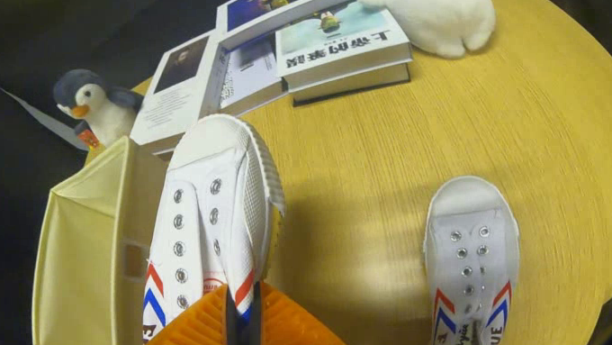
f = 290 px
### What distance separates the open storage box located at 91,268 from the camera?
about 12.0 inches

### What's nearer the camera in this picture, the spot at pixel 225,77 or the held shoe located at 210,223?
the held shoe located at 210,223

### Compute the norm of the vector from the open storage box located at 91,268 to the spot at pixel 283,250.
about 10.6 inches

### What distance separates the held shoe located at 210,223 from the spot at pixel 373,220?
about 8.1 inches

